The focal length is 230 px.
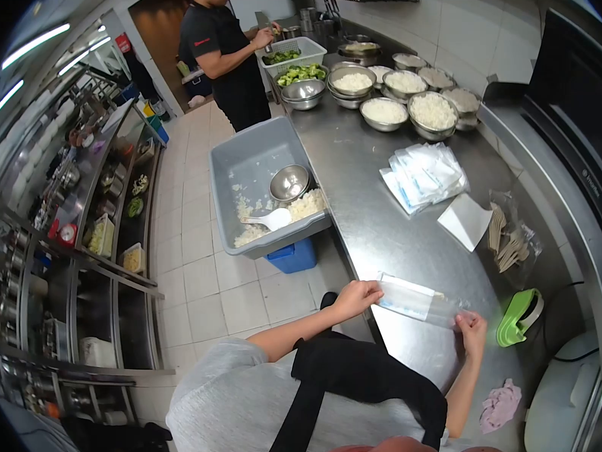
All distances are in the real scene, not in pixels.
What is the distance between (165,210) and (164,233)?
0.836ft

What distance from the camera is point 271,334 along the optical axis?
39.8cm

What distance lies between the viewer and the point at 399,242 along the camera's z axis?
21.38 inches

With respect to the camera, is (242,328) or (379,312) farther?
(242,328)

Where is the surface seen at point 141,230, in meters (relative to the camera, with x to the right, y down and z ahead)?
(-1.353, 0.026, 1.640)

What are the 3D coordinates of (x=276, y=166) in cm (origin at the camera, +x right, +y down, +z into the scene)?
(-12.0, -28.1, 108.4)

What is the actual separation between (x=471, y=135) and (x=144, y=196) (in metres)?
2.363

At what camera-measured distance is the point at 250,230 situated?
3.050 ft

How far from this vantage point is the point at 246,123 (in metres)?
1.284

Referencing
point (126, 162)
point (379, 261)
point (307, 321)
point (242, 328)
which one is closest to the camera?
point (307, 321)

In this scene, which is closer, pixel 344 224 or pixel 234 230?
pixel 344 224

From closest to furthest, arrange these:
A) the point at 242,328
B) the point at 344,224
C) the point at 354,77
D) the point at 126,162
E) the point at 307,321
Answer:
the point at 307,321 < the point at 344,224 < the point at 354,77 < the point at 242,328 < the point at 126,162

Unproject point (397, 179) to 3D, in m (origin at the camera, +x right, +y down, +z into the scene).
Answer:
(0.260, -0.128, 0.589)

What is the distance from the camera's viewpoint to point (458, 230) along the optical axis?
516 mm

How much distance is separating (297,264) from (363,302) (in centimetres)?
84.4

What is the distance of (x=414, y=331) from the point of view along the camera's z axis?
0.437 meters

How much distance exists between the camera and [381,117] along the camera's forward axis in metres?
0.674

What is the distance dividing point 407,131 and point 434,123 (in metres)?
0.160

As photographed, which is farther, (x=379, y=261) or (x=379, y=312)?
(x=379, y=261)

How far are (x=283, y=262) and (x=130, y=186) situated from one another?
1.725 meters

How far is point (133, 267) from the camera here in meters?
1.404

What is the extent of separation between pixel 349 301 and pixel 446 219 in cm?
35.7

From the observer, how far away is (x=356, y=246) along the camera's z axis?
559 mm
